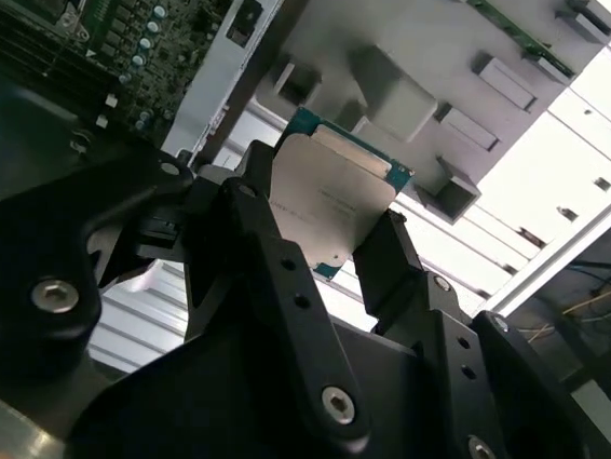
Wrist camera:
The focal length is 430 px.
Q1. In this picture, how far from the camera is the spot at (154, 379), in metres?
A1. 0.062

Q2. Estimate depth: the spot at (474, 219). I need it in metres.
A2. 0.426

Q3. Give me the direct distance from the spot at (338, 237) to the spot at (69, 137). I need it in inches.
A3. 10.9

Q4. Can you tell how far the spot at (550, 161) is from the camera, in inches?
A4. 15.6

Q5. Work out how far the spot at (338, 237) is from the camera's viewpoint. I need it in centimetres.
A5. 15.0

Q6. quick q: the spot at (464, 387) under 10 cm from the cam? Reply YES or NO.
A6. YES

